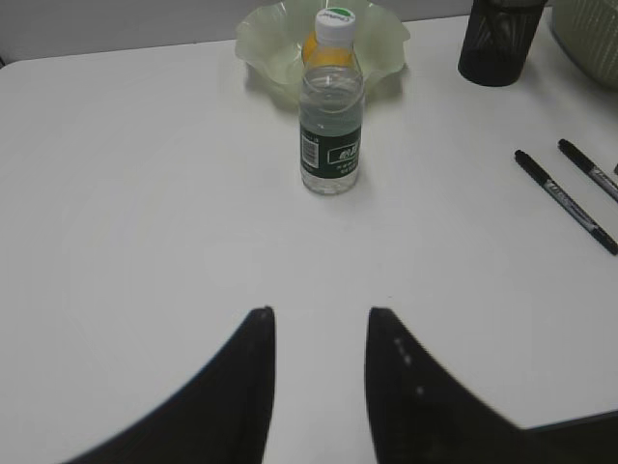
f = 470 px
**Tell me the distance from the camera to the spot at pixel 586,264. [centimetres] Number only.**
41.7

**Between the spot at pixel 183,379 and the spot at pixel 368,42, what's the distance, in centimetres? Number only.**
47.4

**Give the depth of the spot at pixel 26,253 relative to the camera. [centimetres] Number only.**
42.8

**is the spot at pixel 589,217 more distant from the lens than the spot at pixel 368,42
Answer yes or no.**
no

